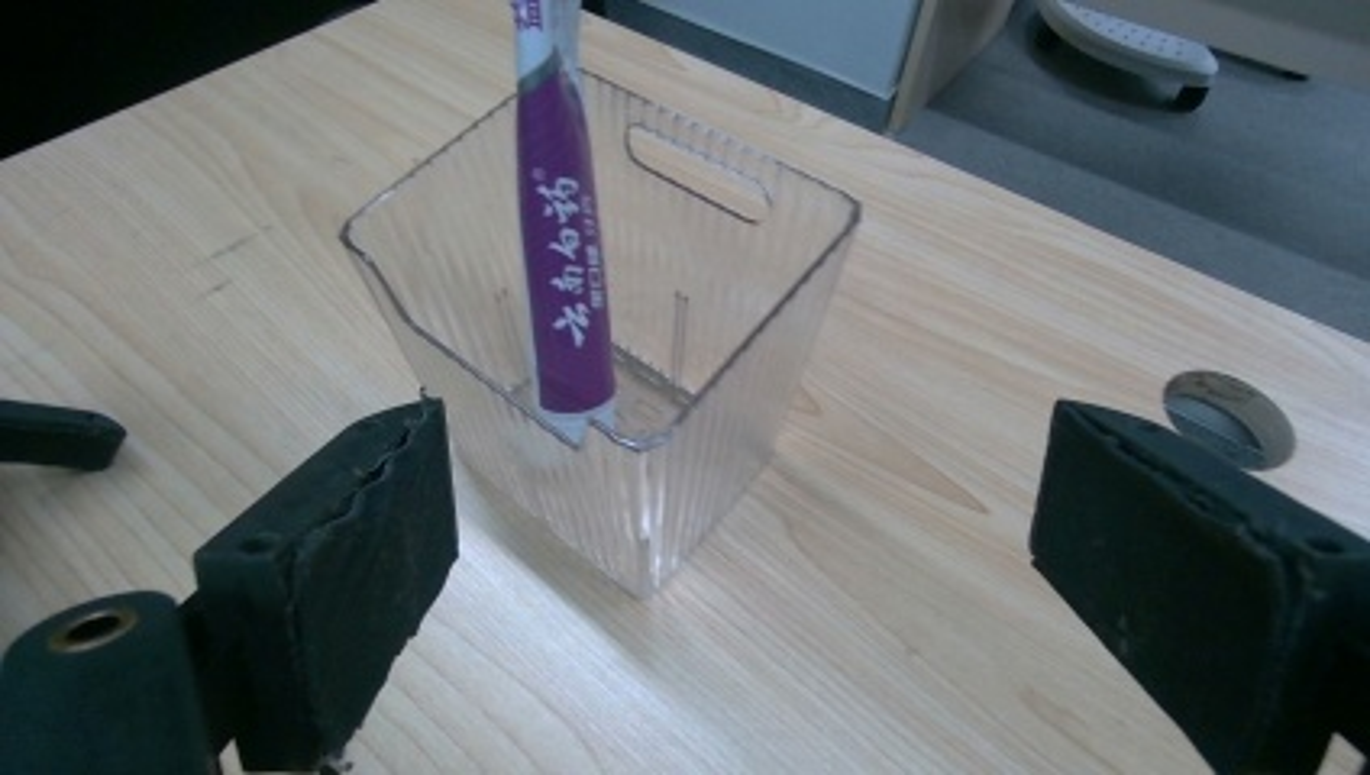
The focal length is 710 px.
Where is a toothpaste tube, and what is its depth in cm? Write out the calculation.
Pixel: (563, 256)
Opposite edges: (520, 223), (594, 216)
Apparent span = sqrt((594 - 520)^2 + (223 - 216)^2) = 74 px
True span ≈ 2.2 cm
Distance from the camera = focal length * true span / apparent span = 710 * 2.2 / 74 = 21.1 cm
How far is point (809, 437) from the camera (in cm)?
27.6
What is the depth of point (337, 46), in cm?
44.3
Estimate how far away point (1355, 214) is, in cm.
131.6
